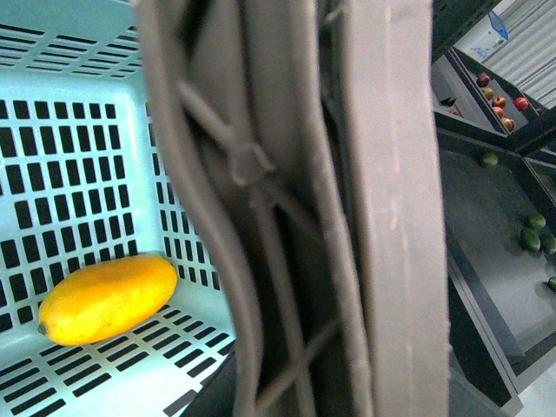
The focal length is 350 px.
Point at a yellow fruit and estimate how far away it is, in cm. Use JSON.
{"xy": [105, 299], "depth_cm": 26.3}
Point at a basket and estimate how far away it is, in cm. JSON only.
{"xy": [88, 197], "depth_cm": 29.6}
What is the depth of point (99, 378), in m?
0.241
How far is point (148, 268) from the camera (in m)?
0.299
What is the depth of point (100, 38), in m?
0.214
